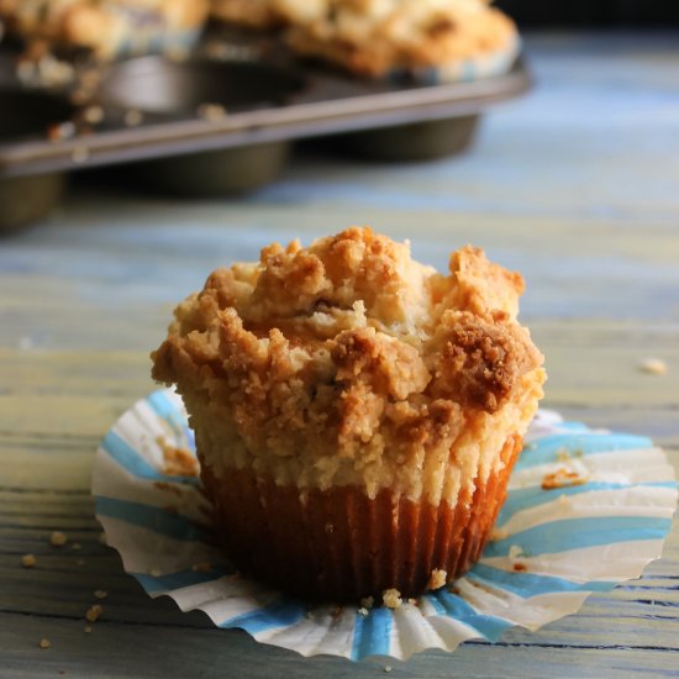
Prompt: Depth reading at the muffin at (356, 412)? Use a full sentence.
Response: From the lens, the muffin at (356, 412) is about 0.306 meters away.

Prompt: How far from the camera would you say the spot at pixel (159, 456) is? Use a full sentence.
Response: The depth of the spot at pixel (159, 456) is 0.368 meters.

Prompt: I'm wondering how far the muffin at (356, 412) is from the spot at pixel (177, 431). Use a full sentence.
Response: The segment joining the spot at pixel (177, 431) and the muffin at (356, 412) has a length of 0.081 meters.

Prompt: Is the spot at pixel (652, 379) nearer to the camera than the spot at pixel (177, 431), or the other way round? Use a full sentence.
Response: Comparing the spot at pixel (177, 431) with the spot at pixel (652, 379), the nearer to the camera is the spot at pixel (177, 431).

